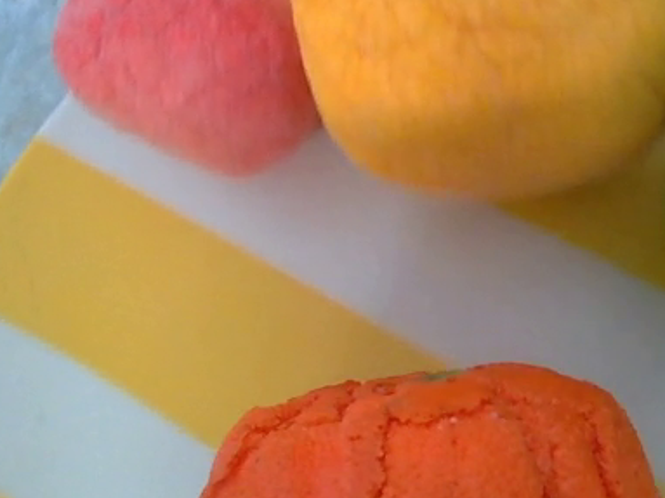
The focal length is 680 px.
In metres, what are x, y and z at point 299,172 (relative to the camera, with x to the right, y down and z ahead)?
(-0.006, -0.014, 0.133)

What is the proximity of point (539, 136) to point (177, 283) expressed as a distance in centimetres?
8.0

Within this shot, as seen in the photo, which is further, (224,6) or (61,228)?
(61,228)

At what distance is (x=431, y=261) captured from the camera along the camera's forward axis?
123 millimetres

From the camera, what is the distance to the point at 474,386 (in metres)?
0.08

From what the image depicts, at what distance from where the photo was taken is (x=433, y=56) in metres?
0.08

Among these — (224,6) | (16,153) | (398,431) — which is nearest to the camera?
(398,431)

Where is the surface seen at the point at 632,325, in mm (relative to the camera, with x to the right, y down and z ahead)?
(52, 13, 111)

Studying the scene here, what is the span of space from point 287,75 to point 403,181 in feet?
0.09

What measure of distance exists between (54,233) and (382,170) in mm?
78

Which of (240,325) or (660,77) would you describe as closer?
(660,77)

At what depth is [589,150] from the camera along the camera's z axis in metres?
0.08

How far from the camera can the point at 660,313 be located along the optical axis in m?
0.11

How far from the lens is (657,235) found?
4.41 inches

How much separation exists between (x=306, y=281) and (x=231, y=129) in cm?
3.4

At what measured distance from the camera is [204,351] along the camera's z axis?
0.430 ft

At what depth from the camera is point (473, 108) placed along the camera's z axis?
7.7cm
